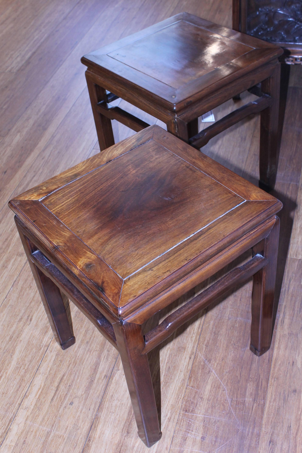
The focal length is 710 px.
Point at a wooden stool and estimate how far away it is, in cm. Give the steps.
Position in the image: (147, 247)
Edge pixels: (27, 257), (276, 236)
Apparent span = √((276 − 27)² + (257 − 236)²) = 250 px
Real span ≈ 54.0 cm
Depth = focal length × real span ÷ apparent span = 710 × 54.0 ÷ 250 = 153.4 cm
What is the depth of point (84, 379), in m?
1.838
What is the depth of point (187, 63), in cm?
192.5
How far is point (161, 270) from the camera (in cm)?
142.0
